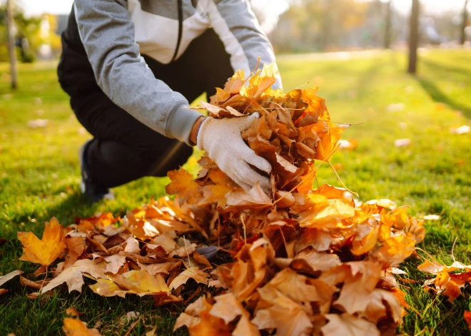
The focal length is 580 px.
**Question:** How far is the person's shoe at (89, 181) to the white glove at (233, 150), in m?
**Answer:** 0.744 m.

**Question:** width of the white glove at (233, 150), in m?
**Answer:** 0.119 m.

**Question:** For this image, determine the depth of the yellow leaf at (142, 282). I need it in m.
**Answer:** 1.108 m.

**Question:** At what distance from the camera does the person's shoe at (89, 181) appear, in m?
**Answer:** 1.684 m.

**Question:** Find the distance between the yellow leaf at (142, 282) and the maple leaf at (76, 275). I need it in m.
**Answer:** 0.136 m.

